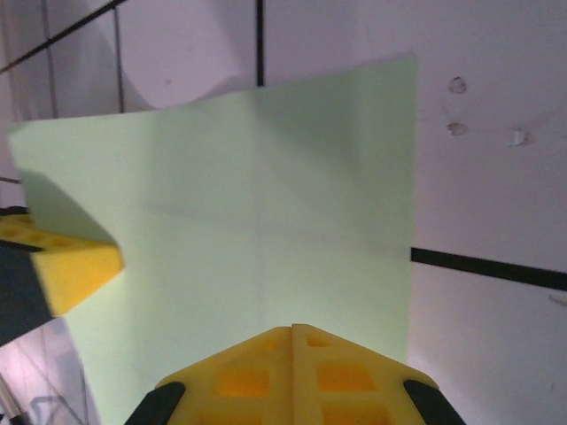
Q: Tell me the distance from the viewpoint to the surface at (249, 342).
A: 3.2 inches
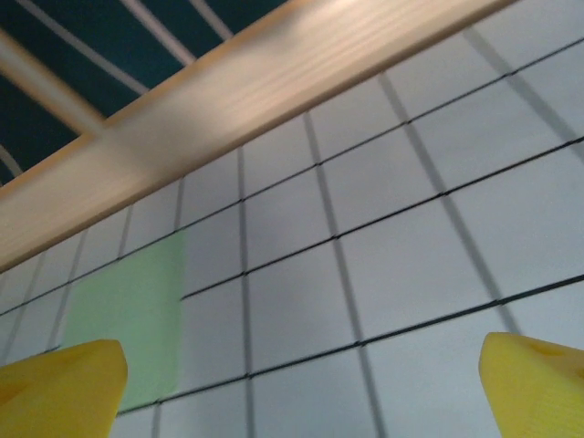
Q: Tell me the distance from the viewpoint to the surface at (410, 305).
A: 10.5 inches
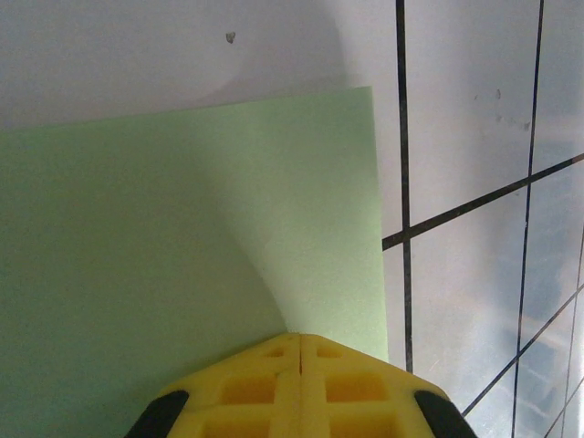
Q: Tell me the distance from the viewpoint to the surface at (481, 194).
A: 5.7 inches
